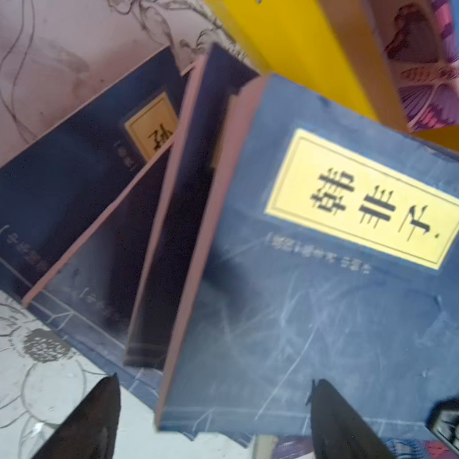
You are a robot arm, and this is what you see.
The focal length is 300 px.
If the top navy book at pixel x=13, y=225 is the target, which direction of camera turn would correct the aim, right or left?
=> Left.
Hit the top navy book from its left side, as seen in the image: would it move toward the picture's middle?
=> Yes.
